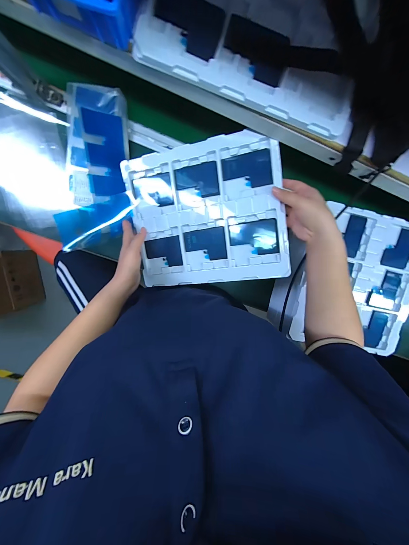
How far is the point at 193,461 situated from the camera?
5.71 inches

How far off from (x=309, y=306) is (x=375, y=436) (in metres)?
0.236

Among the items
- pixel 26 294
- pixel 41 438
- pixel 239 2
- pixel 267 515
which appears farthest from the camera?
pixel 26 294

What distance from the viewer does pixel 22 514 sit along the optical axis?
0.132 m

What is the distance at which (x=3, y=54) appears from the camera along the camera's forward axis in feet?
1.220

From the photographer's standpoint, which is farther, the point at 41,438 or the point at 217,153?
the point at 217,153

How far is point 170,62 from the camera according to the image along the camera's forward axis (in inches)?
11.23

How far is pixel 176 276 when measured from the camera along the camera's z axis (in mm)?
471

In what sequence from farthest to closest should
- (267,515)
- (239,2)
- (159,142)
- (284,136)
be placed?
(159,142) → (284,136) → (239,2) → (267,515)

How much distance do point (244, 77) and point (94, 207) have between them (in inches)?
15.04

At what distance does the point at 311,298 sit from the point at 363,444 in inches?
9.59

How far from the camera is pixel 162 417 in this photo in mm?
171

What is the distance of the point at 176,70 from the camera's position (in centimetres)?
29.1

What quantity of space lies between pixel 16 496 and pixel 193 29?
517 millimetres

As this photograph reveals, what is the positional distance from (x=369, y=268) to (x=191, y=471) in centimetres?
53.2

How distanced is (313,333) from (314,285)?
8.7 centimetres

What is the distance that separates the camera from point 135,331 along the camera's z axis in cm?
24.9

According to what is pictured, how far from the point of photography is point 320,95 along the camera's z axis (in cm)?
31.8

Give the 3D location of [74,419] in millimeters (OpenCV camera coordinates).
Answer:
(-110, 124, 178)

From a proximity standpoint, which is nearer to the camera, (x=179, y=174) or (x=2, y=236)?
(x=179, y=174)

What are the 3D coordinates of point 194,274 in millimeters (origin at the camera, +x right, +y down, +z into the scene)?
(-23, 4, 458)

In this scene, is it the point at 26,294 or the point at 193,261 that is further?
the point at 26,294

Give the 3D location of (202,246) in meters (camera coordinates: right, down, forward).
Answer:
(-0.005, -0.055, 0.446)
